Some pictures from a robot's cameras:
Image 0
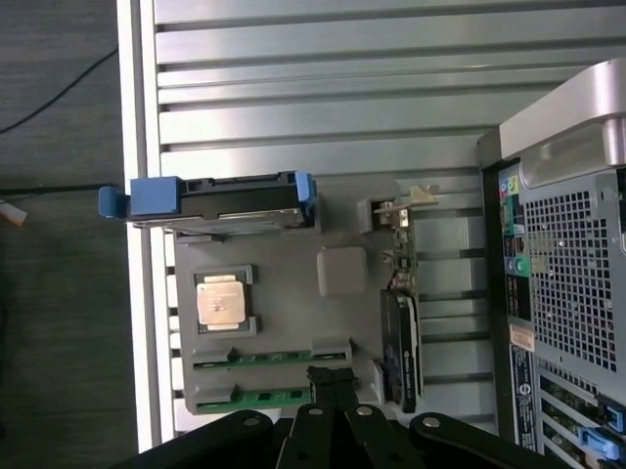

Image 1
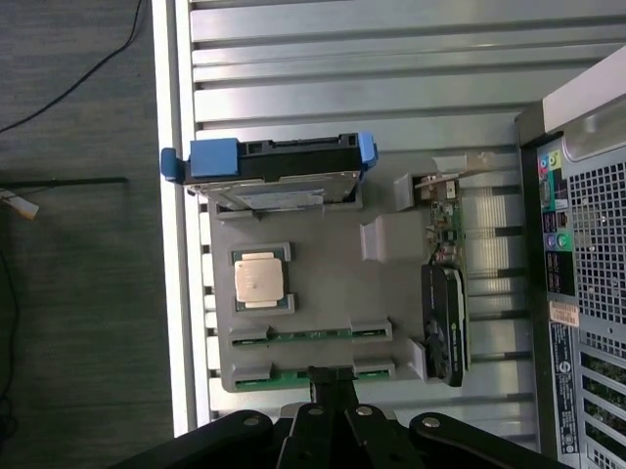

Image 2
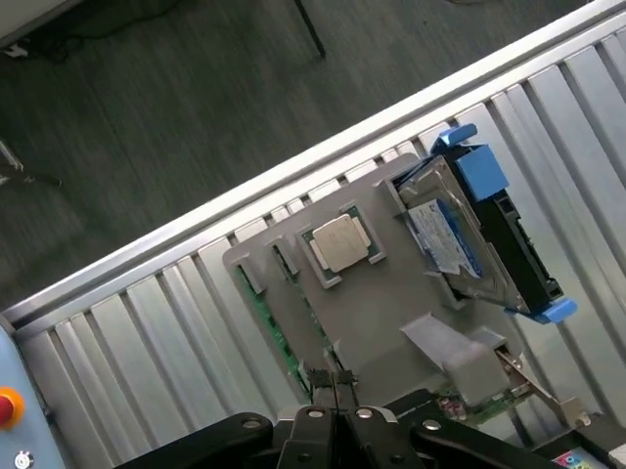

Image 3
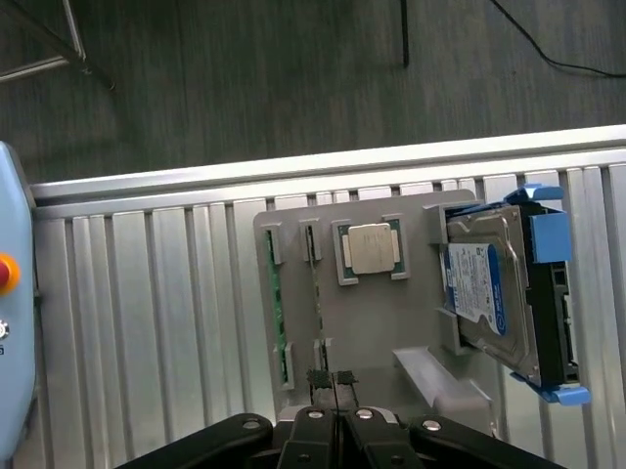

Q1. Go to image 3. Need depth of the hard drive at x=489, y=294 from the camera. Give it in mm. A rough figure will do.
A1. 255 millimeters

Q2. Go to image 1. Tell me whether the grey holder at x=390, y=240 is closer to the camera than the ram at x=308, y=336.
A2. yes

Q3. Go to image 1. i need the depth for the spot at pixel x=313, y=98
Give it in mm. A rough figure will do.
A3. 373 millimeters

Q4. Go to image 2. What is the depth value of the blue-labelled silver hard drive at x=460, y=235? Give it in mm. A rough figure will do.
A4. 245 millimeters

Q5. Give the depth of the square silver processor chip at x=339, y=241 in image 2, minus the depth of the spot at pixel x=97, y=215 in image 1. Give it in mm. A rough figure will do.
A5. -882 millimeters

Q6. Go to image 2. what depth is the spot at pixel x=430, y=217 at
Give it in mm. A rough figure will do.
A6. 280 millimeters

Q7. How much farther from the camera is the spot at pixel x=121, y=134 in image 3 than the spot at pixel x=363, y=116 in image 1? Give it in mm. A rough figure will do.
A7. 838 millimeters

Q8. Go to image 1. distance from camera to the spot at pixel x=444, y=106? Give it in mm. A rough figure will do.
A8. 370 millimeters

